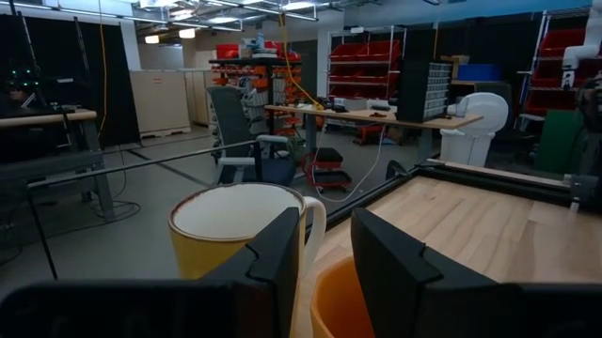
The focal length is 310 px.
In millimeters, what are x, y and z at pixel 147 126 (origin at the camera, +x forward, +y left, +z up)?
(4426, 2275, 664)

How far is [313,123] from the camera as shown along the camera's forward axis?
3.032m

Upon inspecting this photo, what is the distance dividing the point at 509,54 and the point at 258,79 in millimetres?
2711

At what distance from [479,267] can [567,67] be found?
1.937 m

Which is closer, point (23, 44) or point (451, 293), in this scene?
point (451, 293)

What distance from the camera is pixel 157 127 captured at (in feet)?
14.921

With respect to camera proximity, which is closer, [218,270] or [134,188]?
[218,270]

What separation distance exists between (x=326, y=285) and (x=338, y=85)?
14.938ft

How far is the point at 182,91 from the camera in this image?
4.746m

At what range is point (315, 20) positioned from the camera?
4899 millimetres

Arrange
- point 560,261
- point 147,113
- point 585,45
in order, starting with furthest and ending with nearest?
point 147,113
point 585,45
point 560,261

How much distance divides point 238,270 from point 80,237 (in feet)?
8.410

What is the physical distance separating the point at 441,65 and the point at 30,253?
2871 millimetres

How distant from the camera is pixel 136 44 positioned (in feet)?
14.895

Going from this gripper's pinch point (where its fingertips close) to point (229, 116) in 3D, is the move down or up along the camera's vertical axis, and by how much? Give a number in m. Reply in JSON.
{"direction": "up", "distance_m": 0.391}

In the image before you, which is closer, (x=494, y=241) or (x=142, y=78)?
(x=494, y=241)

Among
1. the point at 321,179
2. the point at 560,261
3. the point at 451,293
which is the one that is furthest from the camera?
the point at 321,179

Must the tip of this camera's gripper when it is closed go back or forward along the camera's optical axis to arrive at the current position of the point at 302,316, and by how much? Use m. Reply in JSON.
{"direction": "forward", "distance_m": 0.168}

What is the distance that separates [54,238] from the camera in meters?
2.062

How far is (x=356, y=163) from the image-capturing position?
3369mm

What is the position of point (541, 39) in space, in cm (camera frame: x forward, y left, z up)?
(299.8, -237.4, 131.4)

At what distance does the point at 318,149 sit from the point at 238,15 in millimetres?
3450

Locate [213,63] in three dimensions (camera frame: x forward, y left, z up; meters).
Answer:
(3.314, 0.981, 1.185)

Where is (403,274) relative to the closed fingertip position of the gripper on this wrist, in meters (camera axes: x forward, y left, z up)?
(-0.045, -0.012, -0.003)

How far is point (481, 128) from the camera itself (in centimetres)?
226.2

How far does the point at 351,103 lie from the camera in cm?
249.8

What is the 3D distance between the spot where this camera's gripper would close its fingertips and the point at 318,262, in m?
0.323
